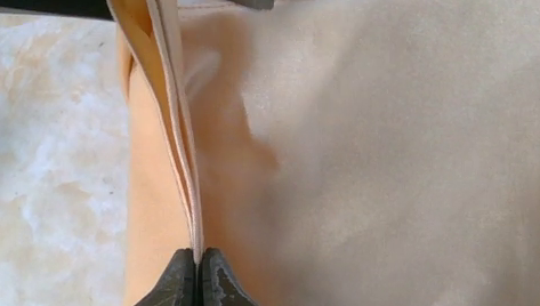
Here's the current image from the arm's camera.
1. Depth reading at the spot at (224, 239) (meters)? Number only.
0.185
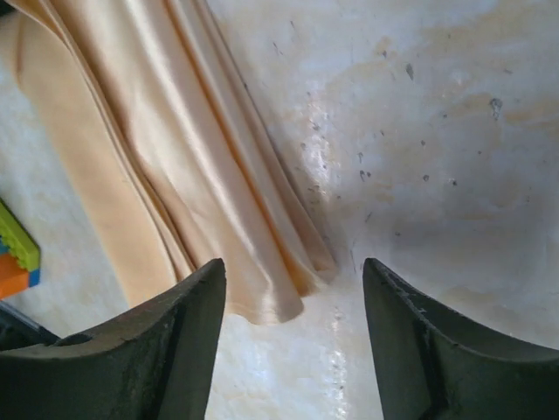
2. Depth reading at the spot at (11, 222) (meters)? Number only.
0.394
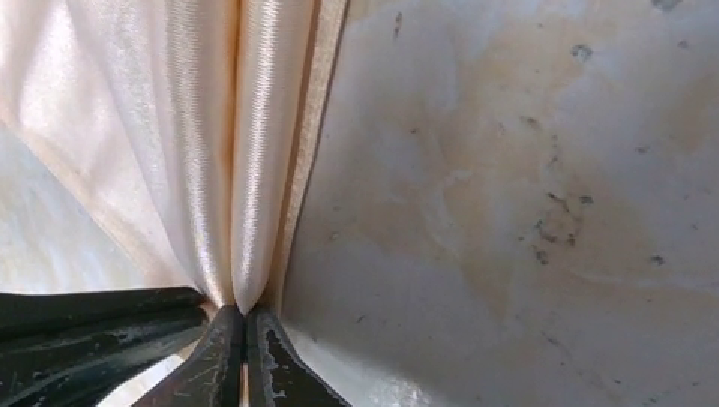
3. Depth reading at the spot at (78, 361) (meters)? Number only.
0.124
